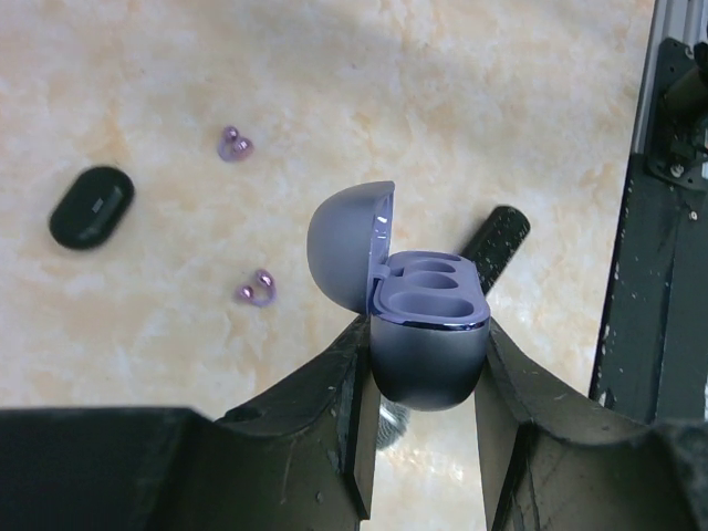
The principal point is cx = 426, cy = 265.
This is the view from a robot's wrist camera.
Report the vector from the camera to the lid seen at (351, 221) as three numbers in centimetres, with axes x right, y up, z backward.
[-1.7, 1.0, -10.7]
